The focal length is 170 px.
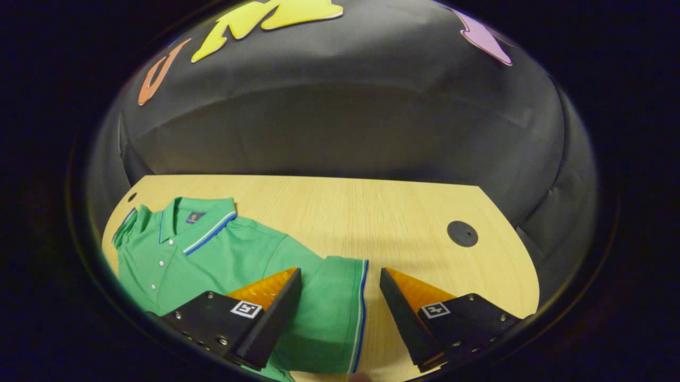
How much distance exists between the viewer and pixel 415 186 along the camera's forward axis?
11.52 inches

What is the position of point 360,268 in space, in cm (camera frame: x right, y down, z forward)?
(2.0, 8.5, 16.1)

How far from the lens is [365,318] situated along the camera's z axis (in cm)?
11.3

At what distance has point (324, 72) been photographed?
190mm

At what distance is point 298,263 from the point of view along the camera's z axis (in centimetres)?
16.2

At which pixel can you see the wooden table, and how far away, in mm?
[371,212], 231 mm

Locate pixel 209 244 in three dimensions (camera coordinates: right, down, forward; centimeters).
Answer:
(-17.3, 7.3, 16.6)

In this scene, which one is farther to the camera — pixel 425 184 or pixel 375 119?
pixel 425 184

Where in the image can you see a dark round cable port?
(462, 233)

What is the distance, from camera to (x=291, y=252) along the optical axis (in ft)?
0.56

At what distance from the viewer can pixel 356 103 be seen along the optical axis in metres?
0.23

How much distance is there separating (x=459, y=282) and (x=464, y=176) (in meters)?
0.27

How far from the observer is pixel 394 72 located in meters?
0.18

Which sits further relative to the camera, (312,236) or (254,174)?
(254,174)

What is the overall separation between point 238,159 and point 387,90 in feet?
1.03

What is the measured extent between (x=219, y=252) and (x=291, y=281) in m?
0.12

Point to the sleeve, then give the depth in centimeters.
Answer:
(332, 313), 11.5 centimeters

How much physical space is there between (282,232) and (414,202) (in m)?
0.20

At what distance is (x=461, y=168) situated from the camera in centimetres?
29.0
